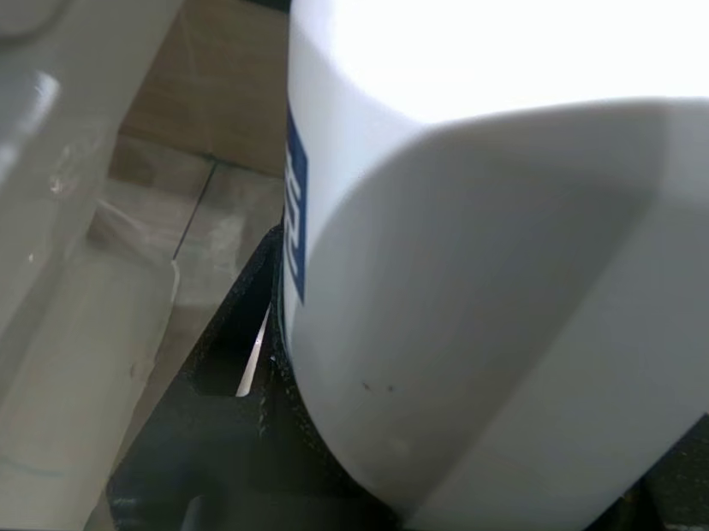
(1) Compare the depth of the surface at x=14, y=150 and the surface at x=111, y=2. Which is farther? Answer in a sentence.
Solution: As for the surface at x=14, y=150 and the surface at x=111, y=2, the farther away is the surface at x=111, y=2.
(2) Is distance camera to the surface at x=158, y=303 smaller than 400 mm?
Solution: nope
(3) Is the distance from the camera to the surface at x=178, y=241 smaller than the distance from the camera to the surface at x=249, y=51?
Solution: nope
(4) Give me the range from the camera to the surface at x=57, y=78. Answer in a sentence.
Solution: The surface at x=57, y=78 has a depth from the camera of 209 mm.
